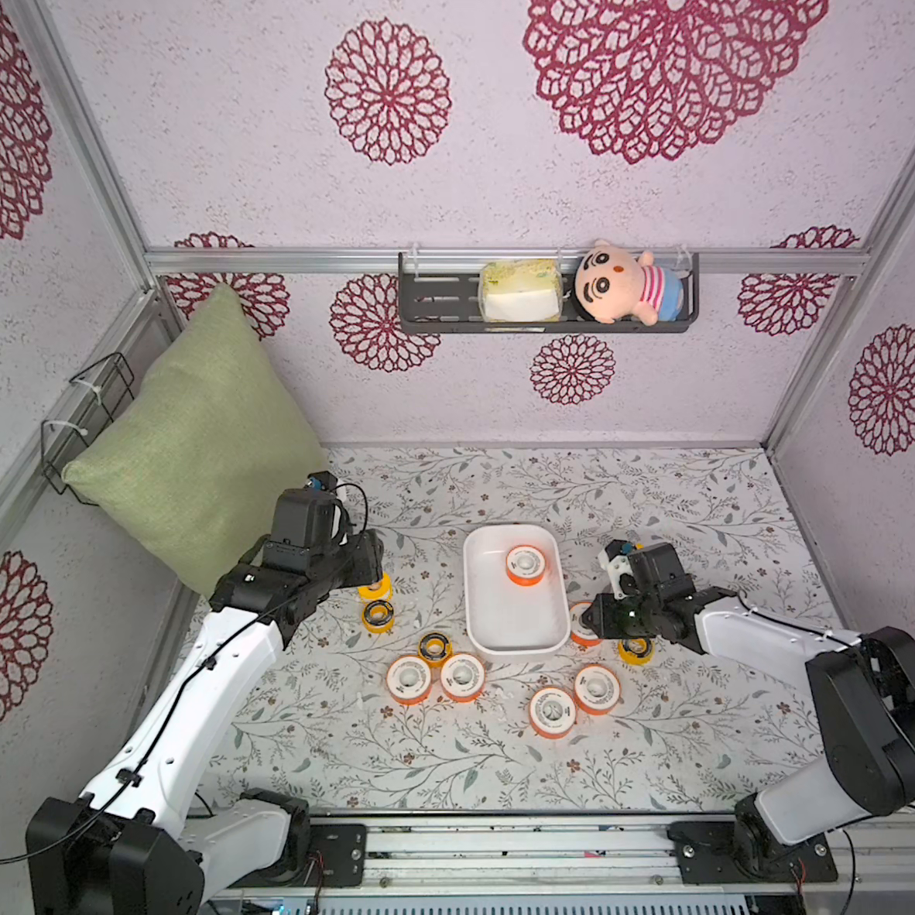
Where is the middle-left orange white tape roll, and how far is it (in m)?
(407, 680), 0.904 m
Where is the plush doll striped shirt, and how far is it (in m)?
(611, 284), 0.862 m
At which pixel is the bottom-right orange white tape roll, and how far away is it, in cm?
(598, 688), 89.8 cm
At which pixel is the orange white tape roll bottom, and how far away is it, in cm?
(553, 711), 87.8 cm
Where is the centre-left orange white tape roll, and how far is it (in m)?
(463, 676), 0.905 m
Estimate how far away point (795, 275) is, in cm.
100.9
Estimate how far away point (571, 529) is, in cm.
110.7
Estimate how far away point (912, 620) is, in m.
0.896
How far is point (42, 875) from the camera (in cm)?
39.4
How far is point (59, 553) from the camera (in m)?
0.786
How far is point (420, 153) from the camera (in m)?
0.845
